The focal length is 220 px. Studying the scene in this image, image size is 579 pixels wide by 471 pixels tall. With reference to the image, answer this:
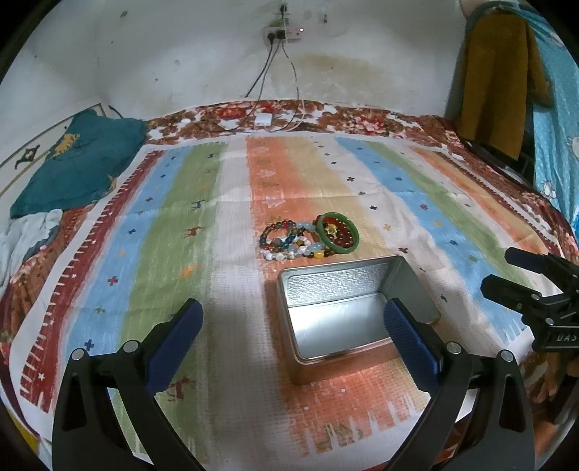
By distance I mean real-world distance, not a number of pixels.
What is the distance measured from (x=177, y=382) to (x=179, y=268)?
0.16 m

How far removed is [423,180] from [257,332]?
59.3 cm

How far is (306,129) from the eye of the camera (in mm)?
794

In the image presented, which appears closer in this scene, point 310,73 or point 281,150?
point 281,150

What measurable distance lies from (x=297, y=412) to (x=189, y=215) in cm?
34.9

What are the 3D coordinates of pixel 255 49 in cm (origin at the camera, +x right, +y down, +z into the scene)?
(-17.6, -87.5, 73.9)

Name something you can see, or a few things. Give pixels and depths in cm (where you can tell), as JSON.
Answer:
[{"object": "striped cloth", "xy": [163, 235], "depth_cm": 32.5}, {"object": "white charger", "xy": [263, 119], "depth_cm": 84.0}, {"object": "teal pillow", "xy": [76, 163]}, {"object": "green bangle", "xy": [338, 232]}]

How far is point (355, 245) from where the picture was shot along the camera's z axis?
332 millimetres

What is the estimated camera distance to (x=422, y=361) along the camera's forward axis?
0.06 metres

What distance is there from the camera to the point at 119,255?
0.28 m

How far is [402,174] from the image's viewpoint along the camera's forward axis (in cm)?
55.9

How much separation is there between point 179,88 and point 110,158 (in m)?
0.58

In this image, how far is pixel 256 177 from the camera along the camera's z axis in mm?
484

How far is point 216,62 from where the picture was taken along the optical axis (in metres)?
0.74

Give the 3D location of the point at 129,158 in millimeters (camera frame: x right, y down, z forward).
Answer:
(-543, -267, 555)

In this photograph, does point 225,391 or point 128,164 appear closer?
point 225,391

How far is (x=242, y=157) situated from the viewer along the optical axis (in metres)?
0.57
